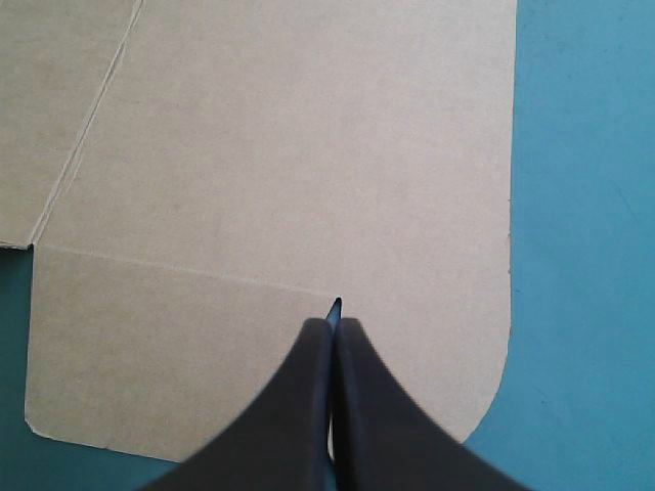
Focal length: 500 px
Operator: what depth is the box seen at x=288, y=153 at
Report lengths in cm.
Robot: 33.3 cm
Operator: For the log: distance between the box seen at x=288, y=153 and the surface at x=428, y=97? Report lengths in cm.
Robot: 11.1 cm
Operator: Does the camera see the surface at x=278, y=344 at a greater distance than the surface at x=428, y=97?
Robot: nope
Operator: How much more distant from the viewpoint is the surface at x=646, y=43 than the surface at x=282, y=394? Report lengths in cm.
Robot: 31.5 cm
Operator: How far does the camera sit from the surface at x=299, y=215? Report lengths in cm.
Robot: 31.6 cm
